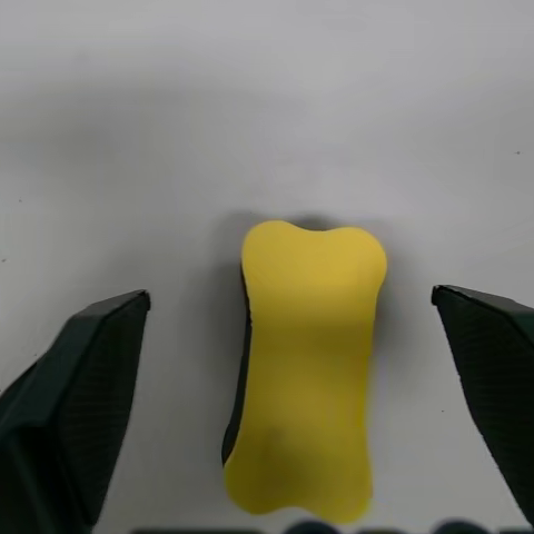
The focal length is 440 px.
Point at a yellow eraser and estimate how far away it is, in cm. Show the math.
Location: (304, 368)
Edges: (294, 506), (319, 230)
Span in pixels = √((319 − 294)² + (506 − 230)²) = 277 px
Real span ≈ 7.2 cm
Distance from the camera = focal length × real span ÷ span in pixels = 440 × 7.2 ÷ 277 = 11.4 cm
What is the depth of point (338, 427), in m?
0.114
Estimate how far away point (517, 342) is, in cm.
7.2
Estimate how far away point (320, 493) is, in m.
0.110
